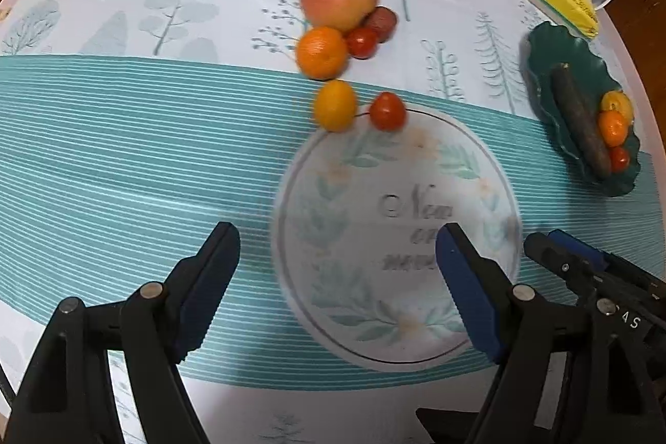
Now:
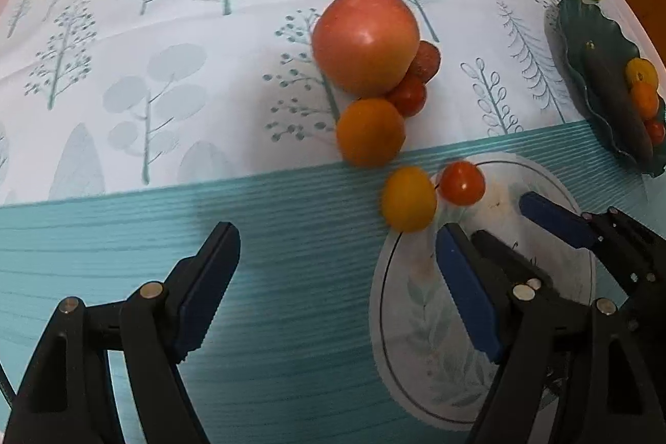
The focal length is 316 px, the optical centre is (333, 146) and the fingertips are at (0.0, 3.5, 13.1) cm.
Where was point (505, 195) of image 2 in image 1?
[431, 143]
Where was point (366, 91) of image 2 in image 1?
[324, 25]
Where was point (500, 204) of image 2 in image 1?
[424, 147]
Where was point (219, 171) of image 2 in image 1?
[208, 58]
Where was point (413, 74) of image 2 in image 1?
[369, 27]
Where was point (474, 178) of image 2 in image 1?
[397, 108]
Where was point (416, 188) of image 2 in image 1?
[341, 92]
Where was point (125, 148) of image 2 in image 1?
[148, 31]
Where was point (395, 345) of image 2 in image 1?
[292, 223]
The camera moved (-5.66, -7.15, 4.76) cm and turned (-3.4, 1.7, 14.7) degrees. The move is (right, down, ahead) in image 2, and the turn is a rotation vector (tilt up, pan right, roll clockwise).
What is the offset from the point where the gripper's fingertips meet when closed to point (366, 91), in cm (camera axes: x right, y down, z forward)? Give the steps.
In image 1: (324, 25)
Lens distortion: small
Corrected for the turn = (324, 25) rotated by (3.4, -1.7, -14.7) degrees = (281, 11)
Shift in x = 281 - 366 = -85 px
Pixels from centre = 281 - 333 = -52 px
Depth = (focal length × move right - pixels from centre × move ahead) / shift = (316 × (-5.66) - (-52) × 4.76) / (-85) = (-1788.56 - (-247.52)) / (-85) = -1541.04 / (-85) = 18.1 cm
Right of the camera = (x - centre x) × depth / focal length = (366 - 333) × 18.1 / 316 = 1.9 cm
Down from the camera = (y - centre y) × depth / focal length = (91 - 146) × 18.1 / 316 = -3.2 cm
From the fingertips = (right, down, depth) - fingertips = (1.9, -3.2, 18.1) - (0.0, 3.5, 13.1) = (1.9, -6.7, 5.0) cm
Would closing now pinch that exact spot? no
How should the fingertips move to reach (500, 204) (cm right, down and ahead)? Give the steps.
In image 1: (424, 147)
Lens distortion: too large to triangulate
Estimated depth ≈ 19.7 cm
Right of the camera ≈ 11.7 cm
Down from the camera ≈ 4.1 cm
From the fingertips = (right, down, depth) - fingertips = (11.7, 4.1, 19.7) - (0.0, 3.5, 13.1) = (11.7, 0.6, 6.6) cm
Would closing now pinch that exact spot? no
